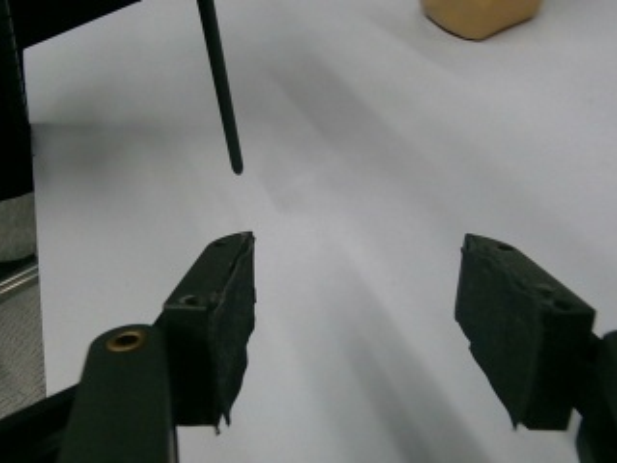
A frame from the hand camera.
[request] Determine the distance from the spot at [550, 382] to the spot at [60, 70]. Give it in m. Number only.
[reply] 0.459
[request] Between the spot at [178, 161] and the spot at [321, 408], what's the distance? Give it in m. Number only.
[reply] 0.181
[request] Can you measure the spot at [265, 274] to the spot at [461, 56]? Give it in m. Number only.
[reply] 0.190
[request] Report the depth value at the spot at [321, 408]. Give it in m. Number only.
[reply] 0.157
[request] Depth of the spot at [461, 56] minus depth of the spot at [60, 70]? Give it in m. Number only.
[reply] -0.128
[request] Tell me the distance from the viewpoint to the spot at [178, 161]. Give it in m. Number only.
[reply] 0.269
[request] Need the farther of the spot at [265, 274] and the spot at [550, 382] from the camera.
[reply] spot at [265, 274]
